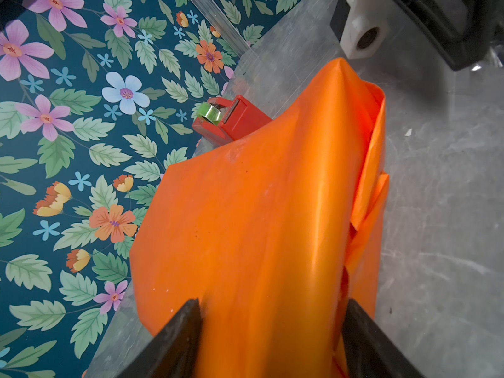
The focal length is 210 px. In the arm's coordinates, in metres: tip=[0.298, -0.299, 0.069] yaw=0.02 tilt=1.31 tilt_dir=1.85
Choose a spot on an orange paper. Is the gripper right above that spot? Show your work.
Orange paper: at (260, 213)
Spot straight below the gripper: (270, 314)
Gap right in the image ≈ 0.012 m (measured parallel to the ground, though from here the point appears left of the landing spot)
Gap up in the image ≈ 0.036 m
Image right, in the arm's axes = (cos(yaw), sin(yaw)) = (cos(0.02), sin(0.02)) = (1.000, 0.020)
Image up, in the arm's axes = (-sin(yaw), cos(yaw)) = (-0.020, 1.000)
Move = gap right · image right + gap up · image up = 0.012 · (1.000, 0.020) + 0.036 · (-0.020, 1.000) = (0.011, 0.036) m
Target = tip + move = (0.298, -0.299) + (0.011, 0.036) = (0.309, -0.263) m
Length of the move = √(0.011² + 0.036²) = 0.038 m
Lined up (within 0.02 m)? 0.038 ≥ 0.02, so no
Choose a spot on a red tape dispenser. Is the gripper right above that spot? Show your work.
Red tape dispenser: at (231, 119)
Spot straight below the gripper: (270, 314)
Gap right in the image ≈ -0.054 m
Gap up in the image ≈ 0.206 m
Image right, in the arm's axes = (cos(yaw), sin(yaw)) = (cos(0.02), sin(0.02)) = (1.000, 0.020)
Image up, in the arm's axes = (-sin(yaw), cos(yaw)) = (-0.020, 1.000)
Move = gap right · image right + gap up · image up = -0.054 · (1.000, 0.020) + 0.206 · (-0.020, 1.000) = (-0.058, 0.205) m
Target = tip + move = (0.298, -0.299) + (-0.058, 0.205) = (0.240, -0.094) m
Length of the move = √((-0.058)² + 0.205²) = 0.213 m
Lined up (within 0.02 m)? 0.213 ≥ 0.02, so no
